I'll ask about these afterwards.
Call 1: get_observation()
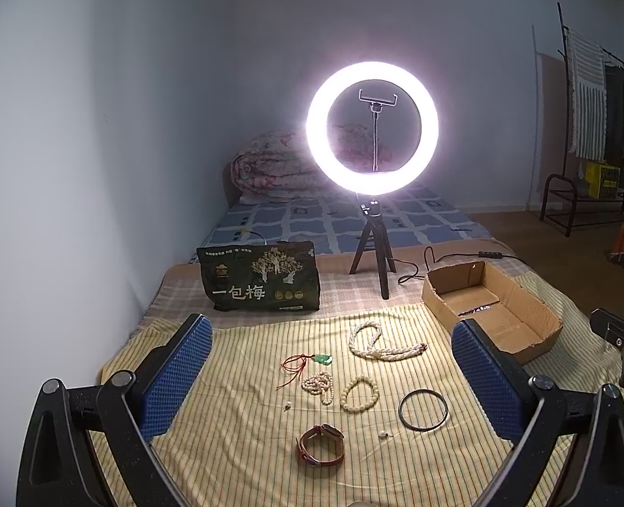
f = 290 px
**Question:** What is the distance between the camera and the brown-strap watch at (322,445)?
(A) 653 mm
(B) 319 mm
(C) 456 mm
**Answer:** (B) 319 mm

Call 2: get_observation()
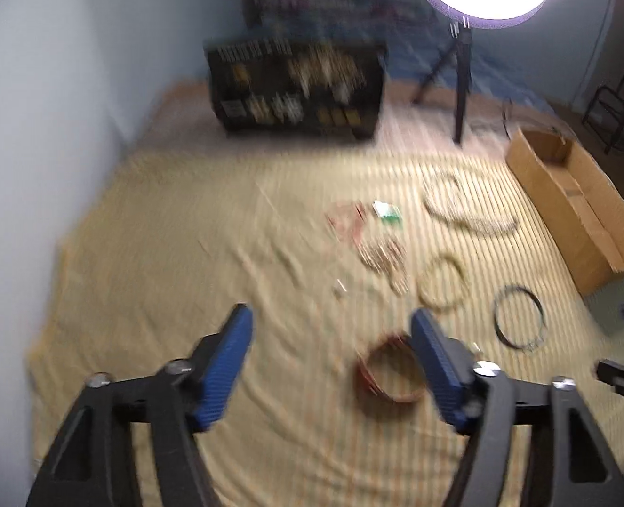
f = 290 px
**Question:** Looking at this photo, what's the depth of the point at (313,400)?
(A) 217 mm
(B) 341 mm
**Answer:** (A) 217 mm

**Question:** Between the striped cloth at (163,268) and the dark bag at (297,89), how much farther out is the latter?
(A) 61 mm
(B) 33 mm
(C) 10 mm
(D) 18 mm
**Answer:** (A) 61 mm

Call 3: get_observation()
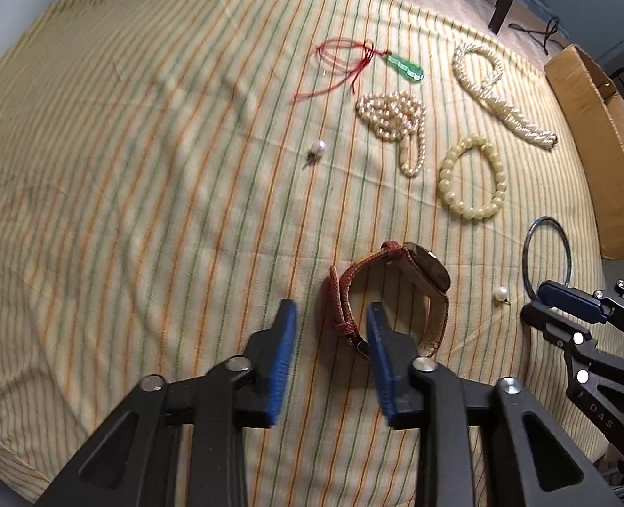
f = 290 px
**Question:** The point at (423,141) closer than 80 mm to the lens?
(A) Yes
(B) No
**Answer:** (B) No

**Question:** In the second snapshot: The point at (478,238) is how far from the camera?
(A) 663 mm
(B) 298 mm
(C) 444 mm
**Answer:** (B) 298 mm

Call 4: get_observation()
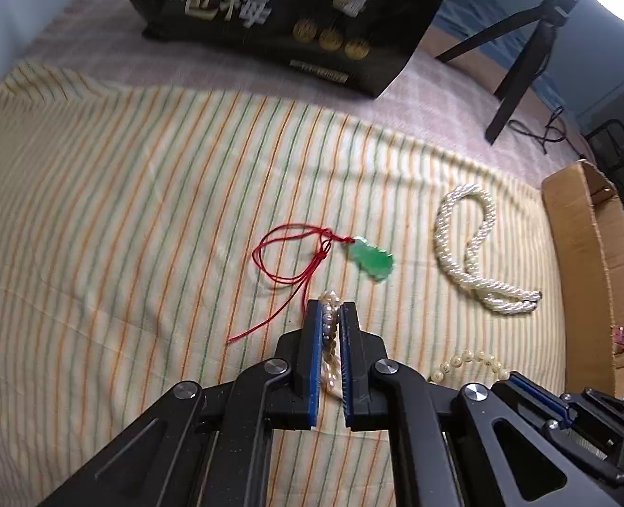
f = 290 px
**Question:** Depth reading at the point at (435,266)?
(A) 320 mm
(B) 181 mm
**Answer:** (B) 181 mm

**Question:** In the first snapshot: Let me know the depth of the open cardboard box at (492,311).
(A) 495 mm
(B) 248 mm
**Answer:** (A) 495 mm

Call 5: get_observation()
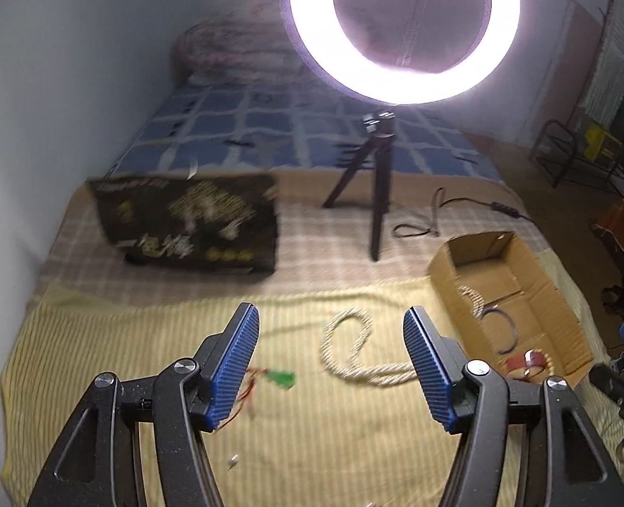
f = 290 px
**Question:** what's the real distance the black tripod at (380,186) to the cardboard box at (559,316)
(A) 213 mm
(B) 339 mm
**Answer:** (B) 339 mm

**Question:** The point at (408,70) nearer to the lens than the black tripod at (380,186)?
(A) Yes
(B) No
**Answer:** (A) Yes

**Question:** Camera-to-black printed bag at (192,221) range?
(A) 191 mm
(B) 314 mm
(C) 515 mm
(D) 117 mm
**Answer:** (B) 314 mm

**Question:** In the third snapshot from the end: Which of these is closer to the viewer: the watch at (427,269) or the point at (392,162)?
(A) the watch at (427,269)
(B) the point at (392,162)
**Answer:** (A) the watch at (427,269)

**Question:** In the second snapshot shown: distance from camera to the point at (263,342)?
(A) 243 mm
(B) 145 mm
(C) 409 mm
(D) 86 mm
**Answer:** (A) 243 mm

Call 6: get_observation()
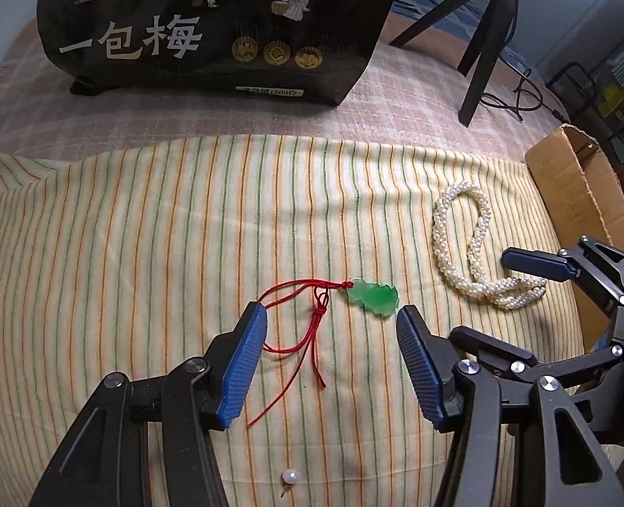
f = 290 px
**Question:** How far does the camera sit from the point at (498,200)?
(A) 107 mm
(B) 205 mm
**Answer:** (B) 205 mm

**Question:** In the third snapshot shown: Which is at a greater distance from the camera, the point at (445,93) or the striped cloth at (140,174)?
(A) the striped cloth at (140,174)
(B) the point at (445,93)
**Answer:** (B) the point at (445,93)

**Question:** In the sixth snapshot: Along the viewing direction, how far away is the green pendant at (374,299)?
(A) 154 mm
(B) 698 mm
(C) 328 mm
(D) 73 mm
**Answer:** (A) 154 mm

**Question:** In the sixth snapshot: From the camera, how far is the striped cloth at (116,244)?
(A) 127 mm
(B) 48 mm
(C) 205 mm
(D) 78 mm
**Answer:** (A) 127 mm

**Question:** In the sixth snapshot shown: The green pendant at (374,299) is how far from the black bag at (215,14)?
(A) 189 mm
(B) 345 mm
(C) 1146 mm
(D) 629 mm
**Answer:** (A) 189 mm

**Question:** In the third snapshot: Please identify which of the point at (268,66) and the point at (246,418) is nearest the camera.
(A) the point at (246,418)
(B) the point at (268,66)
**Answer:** (A) the point at (246,418)

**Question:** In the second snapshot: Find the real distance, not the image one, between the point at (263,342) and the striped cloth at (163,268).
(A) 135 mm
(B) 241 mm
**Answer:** (A) 135 mm

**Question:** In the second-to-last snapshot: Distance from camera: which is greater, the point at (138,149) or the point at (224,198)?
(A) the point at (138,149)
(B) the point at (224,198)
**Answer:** (A) the point at (138,149)

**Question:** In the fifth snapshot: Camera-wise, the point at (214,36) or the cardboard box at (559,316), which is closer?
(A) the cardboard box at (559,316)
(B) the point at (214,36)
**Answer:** (A) the cardboard box at (559,316)

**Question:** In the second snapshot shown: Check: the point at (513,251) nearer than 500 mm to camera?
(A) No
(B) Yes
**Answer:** (B) Yes

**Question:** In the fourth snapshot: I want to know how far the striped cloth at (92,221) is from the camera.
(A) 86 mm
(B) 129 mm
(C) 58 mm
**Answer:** (B) 129 mm

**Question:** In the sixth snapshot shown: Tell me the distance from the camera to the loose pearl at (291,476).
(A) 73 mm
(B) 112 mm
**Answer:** (B) 112 mm

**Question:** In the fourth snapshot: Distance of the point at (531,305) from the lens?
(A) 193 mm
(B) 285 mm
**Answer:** (A) 193 mm

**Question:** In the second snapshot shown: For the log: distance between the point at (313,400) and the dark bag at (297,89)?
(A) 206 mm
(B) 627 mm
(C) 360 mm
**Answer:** (C) 360 mm

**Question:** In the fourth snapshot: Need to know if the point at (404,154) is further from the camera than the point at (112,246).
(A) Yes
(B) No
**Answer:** (A) Yes

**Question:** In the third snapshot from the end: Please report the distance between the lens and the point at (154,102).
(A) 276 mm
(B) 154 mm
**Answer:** (B) 154 mm

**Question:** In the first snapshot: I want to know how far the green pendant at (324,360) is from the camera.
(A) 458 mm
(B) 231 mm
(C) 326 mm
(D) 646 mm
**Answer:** (A) 458 mm

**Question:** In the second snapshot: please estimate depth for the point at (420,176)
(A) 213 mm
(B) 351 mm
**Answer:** (B) 351 mm

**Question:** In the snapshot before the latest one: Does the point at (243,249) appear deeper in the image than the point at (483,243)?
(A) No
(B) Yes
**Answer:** (A) No

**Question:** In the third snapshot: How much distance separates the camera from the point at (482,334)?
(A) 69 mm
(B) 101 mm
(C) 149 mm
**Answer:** (C) 149 mm

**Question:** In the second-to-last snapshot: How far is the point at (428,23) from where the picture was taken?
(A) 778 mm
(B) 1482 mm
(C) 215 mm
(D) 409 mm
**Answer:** (C) 215 mm

